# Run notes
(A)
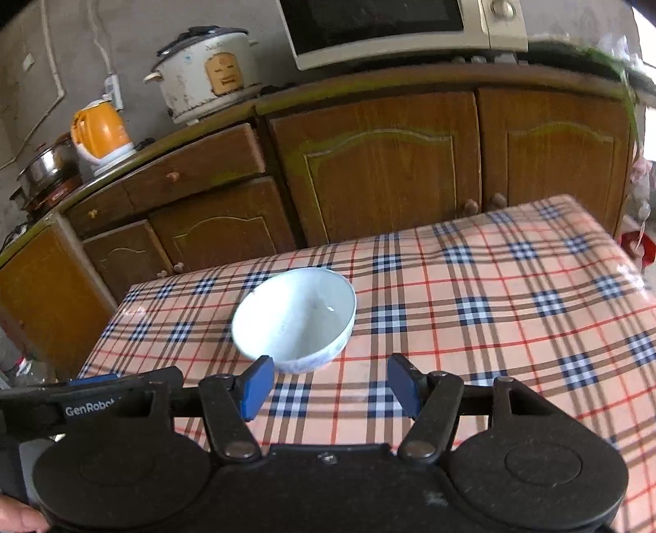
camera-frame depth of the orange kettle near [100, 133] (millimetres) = 637
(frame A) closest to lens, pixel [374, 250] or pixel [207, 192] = pixel [374, 250]
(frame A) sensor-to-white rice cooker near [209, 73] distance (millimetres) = 553
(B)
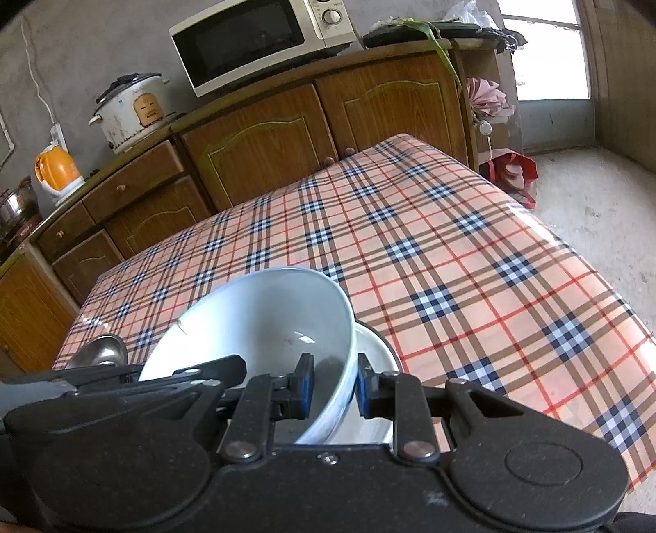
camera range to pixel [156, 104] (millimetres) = 746
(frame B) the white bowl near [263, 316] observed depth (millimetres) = 174
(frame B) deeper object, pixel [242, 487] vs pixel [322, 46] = pixel [322, 46]
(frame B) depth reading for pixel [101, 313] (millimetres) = 518
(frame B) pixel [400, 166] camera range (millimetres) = 554
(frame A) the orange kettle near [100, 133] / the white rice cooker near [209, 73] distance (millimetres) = 409
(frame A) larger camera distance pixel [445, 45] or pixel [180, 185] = pixel [180, 185]
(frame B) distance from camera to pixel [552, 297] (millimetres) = 241
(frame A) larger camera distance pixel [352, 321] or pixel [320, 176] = pixel [320, 176]
